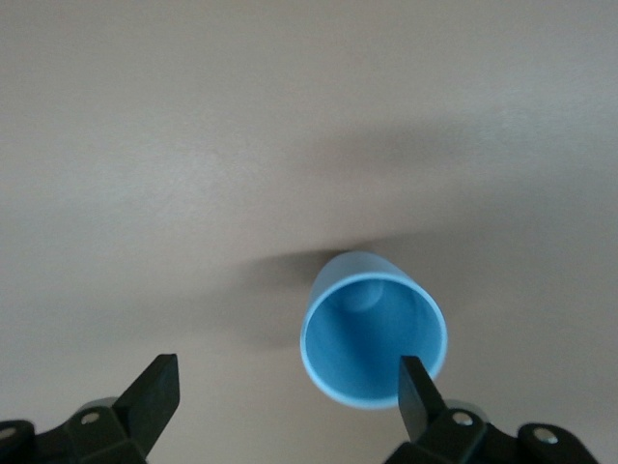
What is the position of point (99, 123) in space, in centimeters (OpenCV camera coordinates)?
(-15.6, -8.3, 27.2)

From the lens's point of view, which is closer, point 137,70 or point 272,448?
point 137,70

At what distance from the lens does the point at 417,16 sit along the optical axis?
264 mm

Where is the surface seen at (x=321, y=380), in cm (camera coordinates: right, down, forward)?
(0.5, 7.5, 19.4)

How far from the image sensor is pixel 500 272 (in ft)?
0.98

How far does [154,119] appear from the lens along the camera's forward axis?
27.3 cm

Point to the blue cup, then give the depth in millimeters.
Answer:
(374, 330), 272 millimeters

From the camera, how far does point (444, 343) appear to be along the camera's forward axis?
0.657 ft

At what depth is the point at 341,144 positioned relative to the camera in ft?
0.92

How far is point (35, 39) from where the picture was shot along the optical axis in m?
0.26

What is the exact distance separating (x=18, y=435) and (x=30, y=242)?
23.9 centimetres

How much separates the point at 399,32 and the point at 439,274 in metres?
0.18

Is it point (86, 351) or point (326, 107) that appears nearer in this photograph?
point (326, 107)

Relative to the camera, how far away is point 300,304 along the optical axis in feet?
0.99

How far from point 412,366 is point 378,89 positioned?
0.675 ft

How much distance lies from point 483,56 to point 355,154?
115 mm

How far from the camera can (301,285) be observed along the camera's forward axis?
11.71 inches
